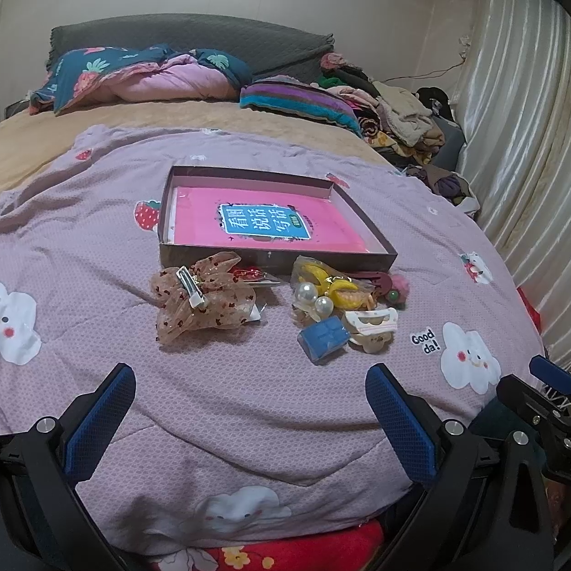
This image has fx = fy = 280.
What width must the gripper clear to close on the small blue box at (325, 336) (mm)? 32 mm
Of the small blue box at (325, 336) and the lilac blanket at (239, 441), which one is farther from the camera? the small blue box
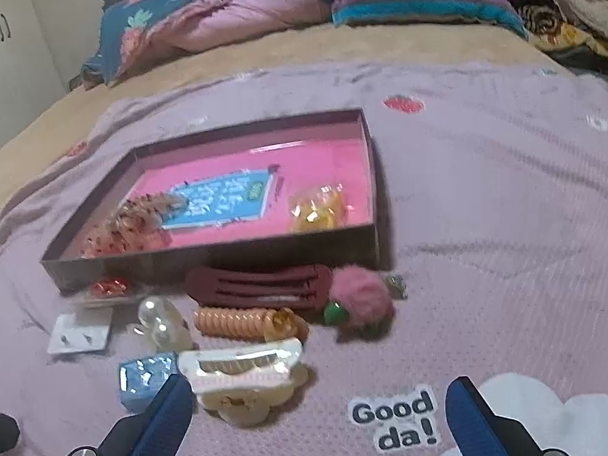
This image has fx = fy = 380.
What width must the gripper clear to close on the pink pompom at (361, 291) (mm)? 33 mm
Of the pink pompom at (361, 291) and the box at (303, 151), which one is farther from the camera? the box
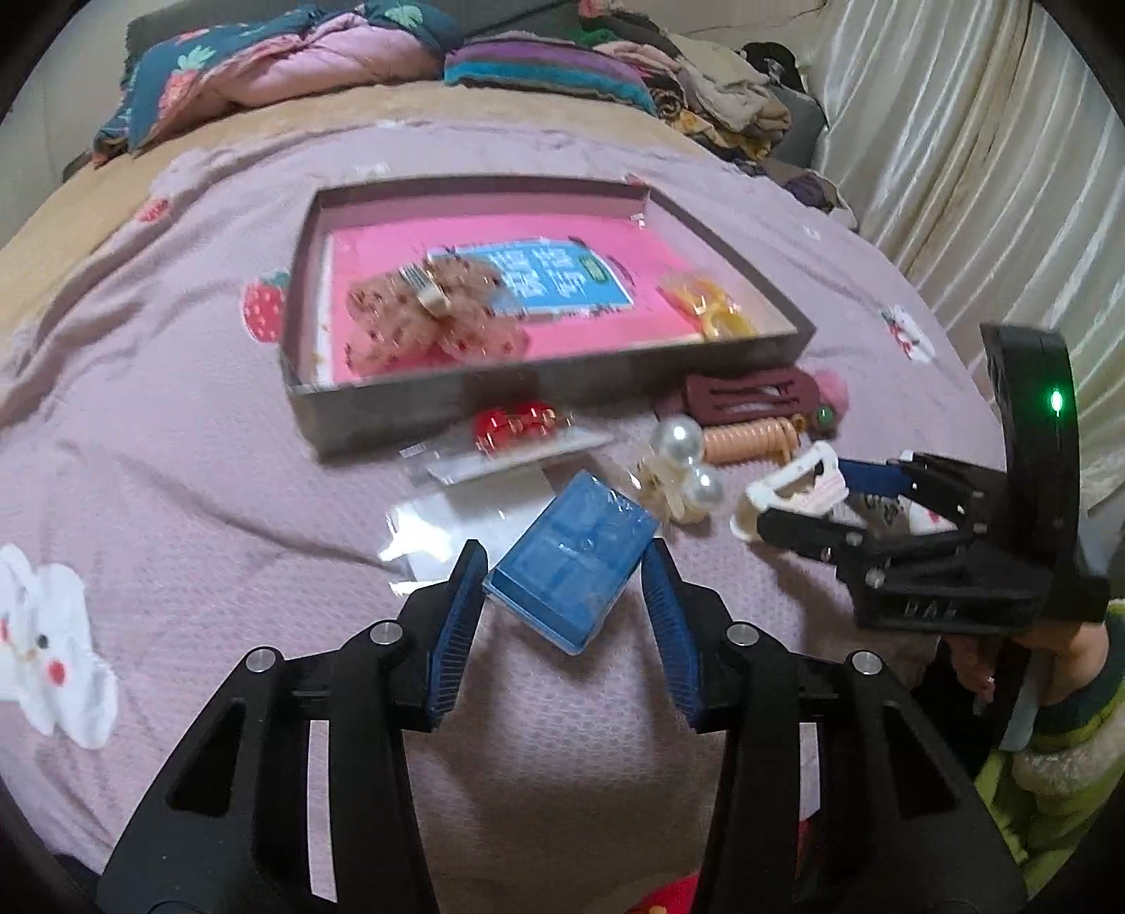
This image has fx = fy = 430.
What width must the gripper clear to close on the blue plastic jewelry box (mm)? 29 mm
